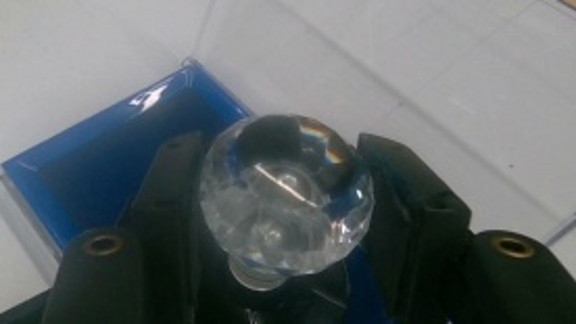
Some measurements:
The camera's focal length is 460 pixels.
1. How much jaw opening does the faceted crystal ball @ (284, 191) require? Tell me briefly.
Around 1.3 in, I'd say.
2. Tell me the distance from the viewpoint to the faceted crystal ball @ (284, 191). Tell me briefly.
Maybe 3.3 in.
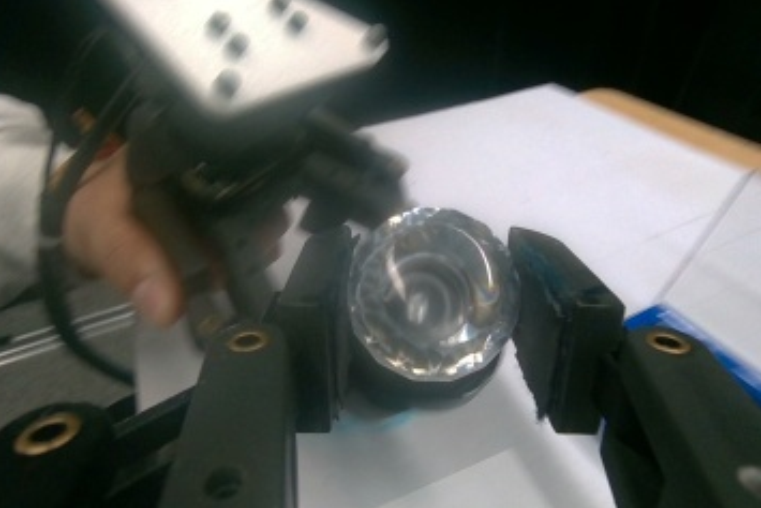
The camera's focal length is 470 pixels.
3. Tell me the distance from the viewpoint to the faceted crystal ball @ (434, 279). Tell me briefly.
Maybe 3.4 in.
